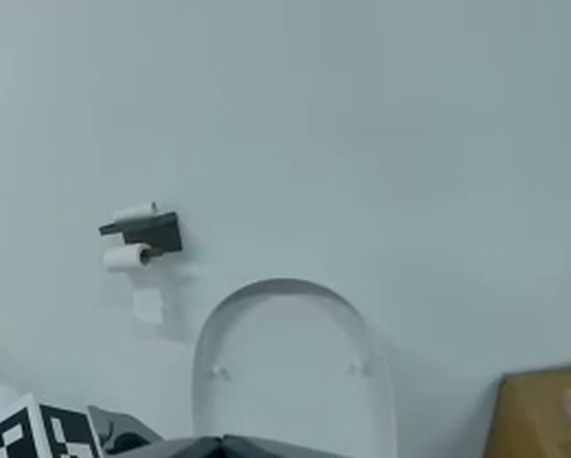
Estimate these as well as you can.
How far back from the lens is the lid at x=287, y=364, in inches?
The camera is 21.8 in from the lid at x=287, y=364.
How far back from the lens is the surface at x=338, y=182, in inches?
The camera is 26.6 in from the surface at x=338, y=182.
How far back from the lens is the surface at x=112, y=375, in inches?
The camera is 34.6 in from the surface at x=112, y=375.
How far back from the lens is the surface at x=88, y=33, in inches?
The camera is 28.0 in from the surface at x=88, y=33.
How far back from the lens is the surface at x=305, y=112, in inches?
The camera is 26.2 in from the surface at x=305, y=112.
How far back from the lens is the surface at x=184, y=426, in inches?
The camera is 33.7 in from the surface at x=184, y=426.
